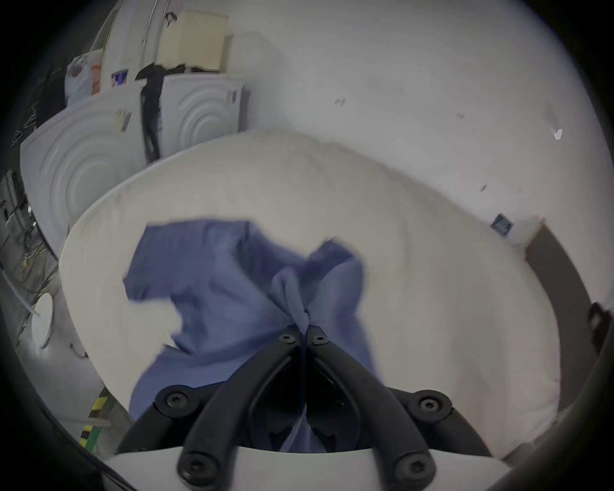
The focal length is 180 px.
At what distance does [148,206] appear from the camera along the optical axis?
12.67 inches

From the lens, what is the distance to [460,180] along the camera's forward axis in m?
0.769

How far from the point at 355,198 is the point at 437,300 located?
1.108 feet

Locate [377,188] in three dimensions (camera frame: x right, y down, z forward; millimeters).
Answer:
(246, -205, 590)

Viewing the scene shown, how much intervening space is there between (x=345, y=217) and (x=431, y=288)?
0.250 meters

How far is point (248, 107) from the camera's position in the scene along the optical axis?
997 mm

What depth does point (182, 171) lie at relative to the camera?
0.450 m

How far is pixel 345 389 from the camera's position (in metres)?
0.052

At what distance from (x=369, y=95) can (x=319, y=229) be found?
0.906 metres

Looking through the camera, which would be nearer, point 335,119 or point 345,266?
point 345,266

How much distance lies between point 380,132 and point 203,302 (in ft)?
3.548

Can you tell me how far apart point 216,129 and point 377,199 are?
3.111 feet

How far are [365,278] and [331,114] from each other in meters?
0.991

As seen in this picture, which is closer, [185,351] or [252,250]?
[185,351]

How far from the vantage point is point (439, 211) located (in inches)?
24.31

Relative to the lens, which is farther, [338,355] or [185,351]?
[185,351]

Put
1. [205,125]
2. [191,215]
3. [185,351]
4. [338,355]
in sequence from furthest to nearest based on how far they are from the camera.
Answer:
[205,125] → [191,215] → [185,351] → [338,355]

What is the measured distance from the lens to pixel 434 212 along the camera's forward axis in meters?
0.592

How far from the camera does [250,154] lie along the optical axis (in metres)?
0.593

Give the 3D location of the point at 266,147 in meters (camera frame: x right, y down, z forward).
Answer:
(-0.169, -0.411, 0.671)

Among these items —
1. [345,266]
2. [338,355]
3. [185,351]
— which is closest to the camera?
[338,355]

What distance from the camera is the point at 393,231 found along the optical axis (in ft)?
1.371

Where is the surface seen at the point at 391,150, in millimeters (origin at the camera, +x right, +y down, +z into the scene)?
(475, -539, 864)
